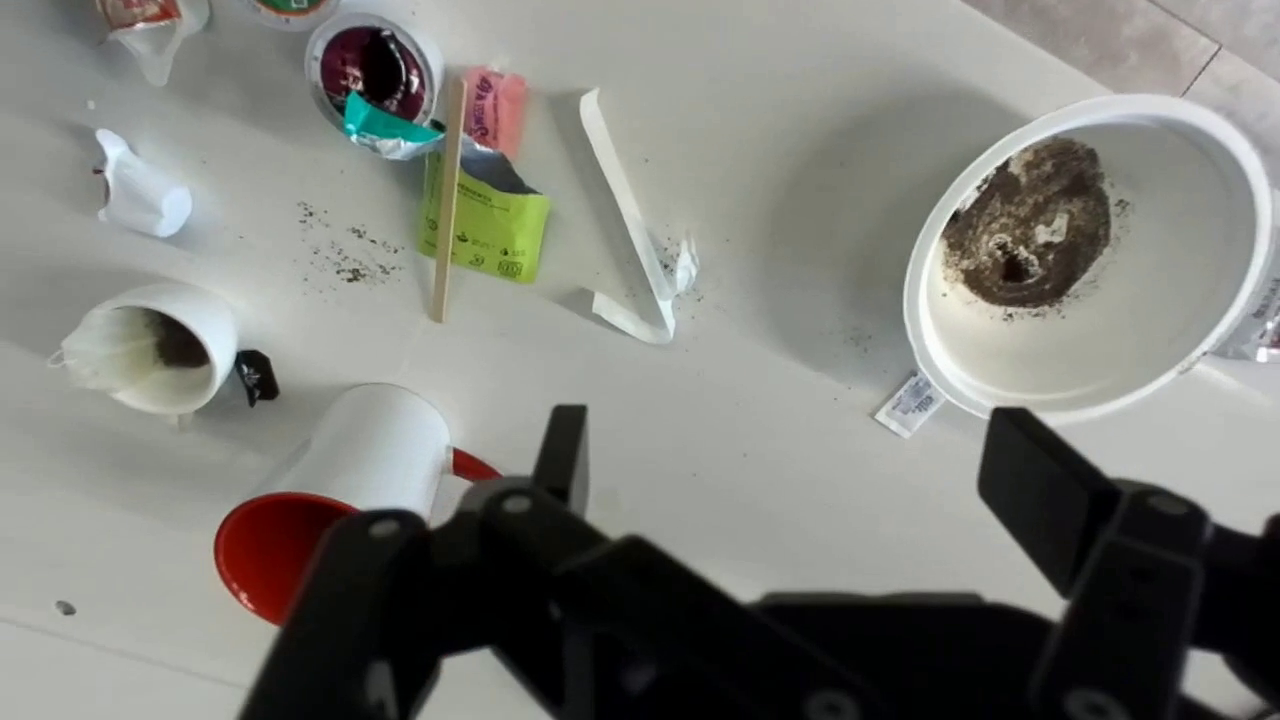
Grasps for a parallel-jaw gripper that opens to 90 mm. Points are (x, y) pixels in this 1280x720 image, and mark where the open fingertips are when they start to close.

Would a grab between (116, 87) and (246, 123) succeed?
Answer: No

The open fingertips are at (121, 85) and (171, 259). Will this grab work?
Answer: No

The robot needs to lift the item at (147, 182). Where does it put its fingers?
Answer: [[85, 160], [210, 194]]

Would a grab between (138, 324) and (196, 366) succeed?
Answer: No

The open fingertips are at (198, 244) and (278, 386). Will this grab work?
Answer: No

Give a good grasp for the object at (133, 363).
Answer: [[96, 277], [237, 402]]

